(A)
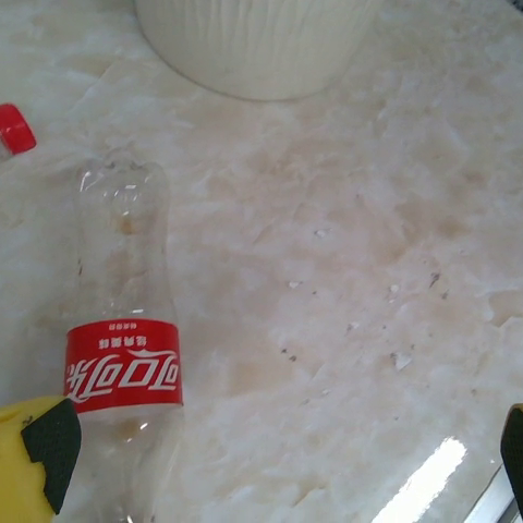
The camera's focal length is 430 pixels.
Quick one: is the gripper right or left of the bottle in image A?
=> right
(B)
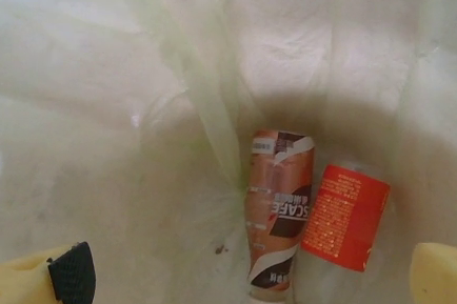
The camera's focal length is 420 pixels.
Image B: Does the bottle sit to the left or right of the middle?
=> right
